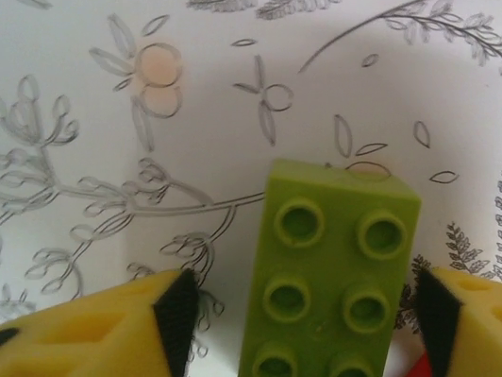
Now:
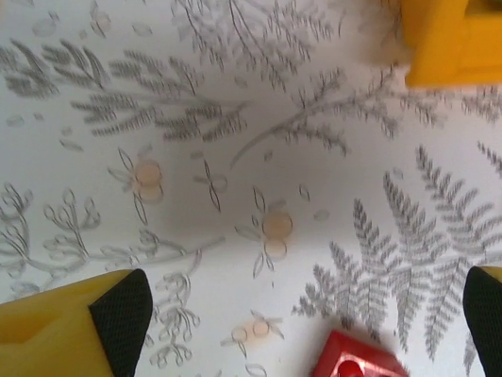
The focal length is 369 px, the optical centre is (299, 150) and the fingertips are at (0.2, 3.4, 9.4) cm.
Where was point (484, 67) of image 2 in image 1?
out of view
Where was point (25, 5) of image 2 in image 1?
out of view
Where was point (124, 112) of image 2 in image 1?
out of view
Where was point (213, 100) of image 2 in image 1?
out of view
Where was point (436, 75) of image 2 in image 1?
out of view
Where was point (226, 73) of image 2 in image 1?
out of view
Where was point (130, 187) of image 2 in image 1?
[128, 85]
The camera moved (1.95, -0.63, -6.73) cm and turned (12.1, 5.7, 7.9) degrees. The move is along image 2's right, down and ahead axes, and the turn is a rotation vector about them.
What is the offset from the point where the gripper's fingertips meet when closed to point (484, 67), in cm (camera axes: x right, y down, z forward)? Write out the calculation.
Match in image 1: out of view, so can't triangulate
Depth by eye ≈ 13.5 cm
Right of the camera = (x − centre x) × depth / focal length = (484 − 299) × 13.5 / 369 = 6.8 cm
Down from the camera = (y − centre y) × depth / focal length = (67 − 150) × 13.5 / 369 = -3.0 cm
Offset = (right, down, depth) − fingertips = (6.8, -3.0, 13.5) − (0.2, 3.4, 9.4) = (6.6, -6.4, 4.1) cm
Between the fingers? no
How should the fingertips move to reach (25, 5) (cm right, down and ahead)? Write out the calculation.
Match in image 1: out of view, so can't triangulate
Depth by eye ≈ 15.2 cm
Right of the camera ≈ -11.4 cm
Down from the camera ≈ -6.1 cm
Offset = (right, down, depth) − fingertips = (-11.4, -6.1, 15.2) − (0.2, 3.4, 9.4) = (-11.6, -9.5, 5.8) cm
Between the fingers? no
